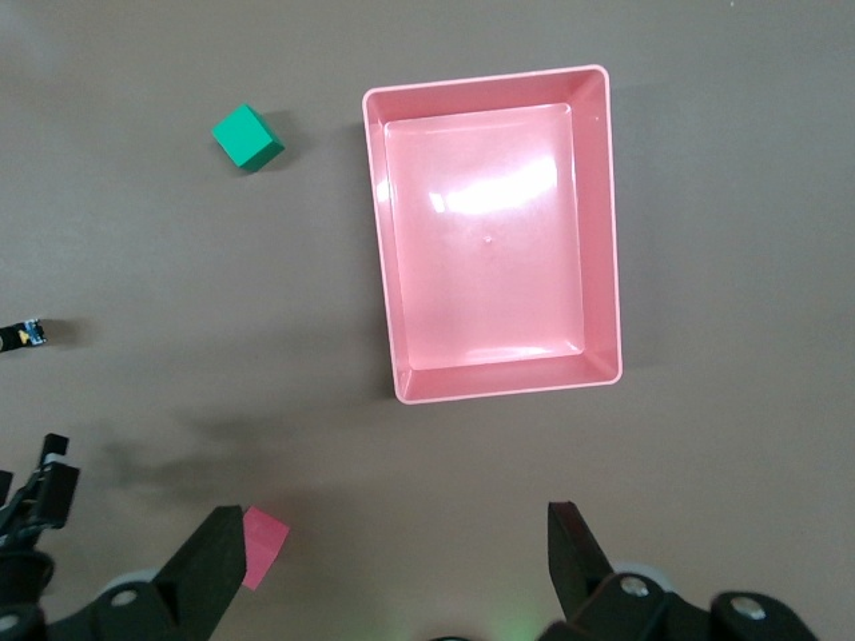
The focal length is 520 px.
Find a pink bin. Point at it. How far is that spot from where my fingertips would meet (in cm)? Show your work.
Where the fingertips would meet: at (396, 510), depth ≈ 16.4 cm
Pink bin: at (494, 186), depth ≈ 60.5 cm
Forward = object depth - fingertip depth = 60.5 - 16.4 = 44.1 cm
Right of the fingertips ≈ 8.6 cm
Down from the fingertips ≈ -22.0 cm
Straight-line distance = √(forward² + right² + down²) = √(44.1² + 8.6² + (-22.0)²) = 50.0 cm
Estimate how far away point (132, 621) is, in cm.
9.6
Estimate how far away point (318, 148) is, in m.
0.60
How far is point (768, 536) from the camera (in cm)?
67.7
